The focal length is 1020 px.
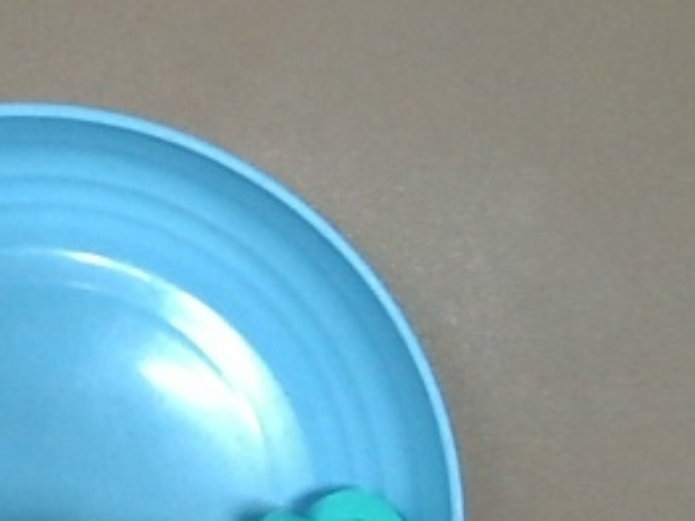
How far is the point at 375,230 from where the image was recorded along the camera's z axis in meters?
0.26

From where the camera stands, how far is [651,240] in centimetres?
27.9

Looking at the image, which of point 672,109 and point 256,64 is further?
point 672,109

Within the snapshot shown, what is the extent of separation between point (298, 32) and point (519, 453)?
12.1 centimetres

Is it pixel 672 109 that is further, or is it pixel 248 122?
pixel 672 109

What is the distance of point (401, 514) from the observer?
24.5 centimetres

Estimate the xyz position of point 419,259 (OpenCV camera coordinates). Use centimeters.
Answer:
(1.8, 0.0, 26.4)

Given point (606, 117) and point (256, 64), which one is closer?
point (256, 64)

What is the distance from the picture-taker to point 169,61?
250mm

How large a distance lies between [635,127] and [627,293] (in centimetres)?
4.3

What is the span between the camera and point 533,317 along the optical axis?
0.27 meters

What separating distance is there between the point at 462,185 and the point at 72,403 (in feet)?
0.37

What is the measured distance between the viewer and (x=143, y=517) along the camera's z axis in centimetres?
24.0

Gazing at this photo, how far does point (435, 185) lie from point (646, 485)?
0.320 ft

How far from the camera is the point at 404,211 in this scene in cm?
26.3

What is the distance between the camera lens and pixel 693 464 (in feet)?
0.92

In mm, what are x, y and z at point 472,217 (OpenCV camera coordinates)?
(31, -10, 267)

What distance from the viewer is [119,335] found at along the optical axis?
240 millimetres

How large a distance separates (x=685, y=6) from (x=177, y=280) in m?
0.15

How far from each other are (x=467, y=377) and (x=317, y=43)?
0.09 m

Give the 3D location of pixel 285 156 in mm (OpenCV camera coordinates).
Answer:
(-16, -25, 256)
